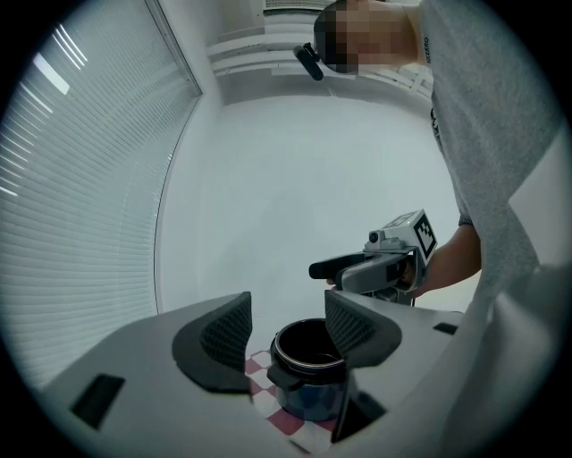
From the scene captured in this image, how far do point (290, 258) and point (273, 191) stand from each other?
390 millimetres

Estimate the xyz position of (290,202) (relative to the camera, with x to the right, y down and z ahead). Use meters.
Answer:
(0.028, -0.135, 0.757)

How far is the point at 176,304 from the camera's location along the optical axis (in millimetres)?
484

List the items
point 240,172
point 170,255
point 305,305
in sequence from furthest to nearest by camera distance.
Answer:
point 240,172 → point 305,305 → point 170,255

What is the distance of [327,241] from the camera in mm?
706

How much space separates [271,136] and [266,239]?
73.4cm

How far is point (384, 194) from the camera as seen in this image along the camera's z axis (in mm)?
750

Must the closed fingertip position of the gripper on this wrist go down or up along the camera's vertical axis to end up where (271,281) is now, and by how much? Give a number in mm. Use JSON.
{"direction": "down", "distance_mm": 235}

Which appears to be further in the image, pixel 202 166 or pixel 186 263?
pixel 202 166

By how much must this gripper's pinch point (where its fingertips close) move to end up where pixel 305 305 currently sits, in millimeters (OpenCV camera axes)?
(92, 360, 531)

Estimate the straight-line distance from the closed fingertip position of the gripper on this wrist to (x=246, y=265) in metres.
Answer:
0.644

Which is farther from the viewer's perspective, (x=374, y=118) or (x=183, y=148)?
(x=374, y=118)

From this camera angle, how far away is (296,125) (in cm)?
88.4

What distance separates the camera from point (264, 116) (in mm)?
918

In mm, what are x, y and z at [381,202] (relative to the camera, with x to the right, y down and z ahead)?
(598, -149, 740)

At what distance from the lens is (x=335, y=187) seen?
0.768 metres

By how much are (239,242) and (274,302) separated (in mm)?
375

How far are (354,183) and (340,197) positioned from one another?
14.0 cm

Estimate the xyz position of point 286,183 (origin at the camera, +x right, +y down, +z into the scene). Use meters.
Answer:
(0.002, -0.254, 0.783)

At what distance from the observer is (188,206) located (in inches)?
25.79

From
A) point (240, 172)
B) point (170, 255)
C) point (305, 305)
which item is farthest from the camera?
point (240, 172)

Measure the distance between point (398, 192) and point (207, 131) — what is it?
56.22 inches

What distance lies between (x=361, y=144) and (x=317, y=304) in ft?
3.646

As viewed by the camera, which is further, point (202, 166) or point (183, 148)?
point (202, 166)

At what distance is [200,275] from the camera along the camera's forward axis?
0.682 metres

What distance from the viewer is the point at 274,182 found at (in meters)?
0.787

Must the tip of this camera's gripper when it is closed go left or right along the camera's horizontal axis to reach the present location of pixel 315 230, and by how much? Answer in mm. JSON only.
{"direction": "right", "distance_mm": 154}
